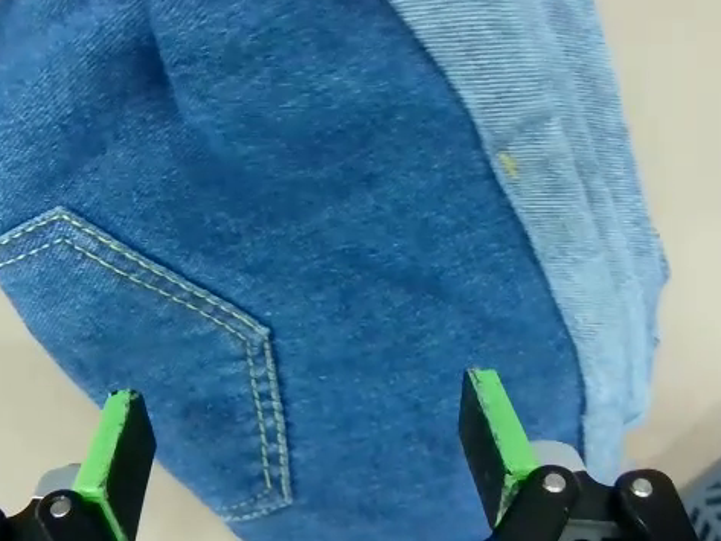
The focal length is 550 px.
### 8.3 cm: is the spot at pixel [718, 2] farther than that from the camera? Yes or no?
Yes

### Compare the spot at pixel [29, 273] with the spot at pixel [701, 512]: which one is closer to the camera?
The spot at pixel [29, 273]

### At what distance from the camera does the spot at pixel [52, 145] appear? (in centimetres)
11.6 cm

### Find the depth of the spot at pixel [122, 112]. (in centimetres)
11.9 cm

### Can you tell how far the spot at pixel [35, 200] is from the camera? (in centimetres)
12.0 cm

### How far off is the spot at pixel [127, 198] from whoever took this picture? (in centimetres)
12.7 cm

